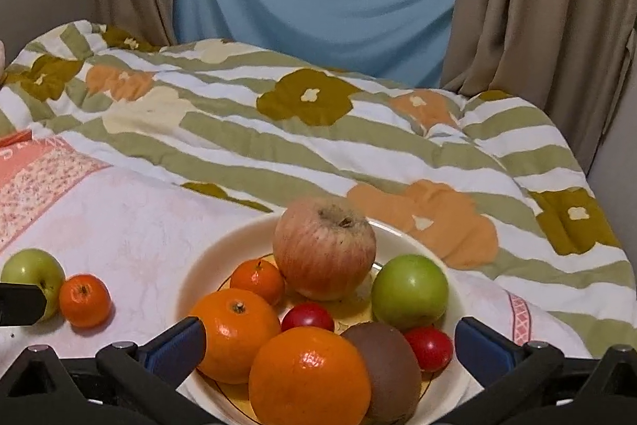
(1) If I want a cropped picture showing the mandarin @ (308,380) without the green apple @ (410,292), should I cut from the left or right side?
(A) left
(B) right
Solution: B
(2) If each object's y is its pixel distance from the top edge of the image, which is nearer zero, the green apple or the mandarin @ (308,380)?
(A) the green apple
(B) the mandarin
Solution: A
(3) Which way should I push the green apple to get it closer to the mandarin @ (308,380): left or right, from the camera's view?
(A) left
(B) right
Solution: A
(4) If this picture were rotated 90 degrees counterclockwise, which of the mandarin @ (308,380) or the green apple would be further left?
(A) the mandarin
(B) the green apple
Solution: B
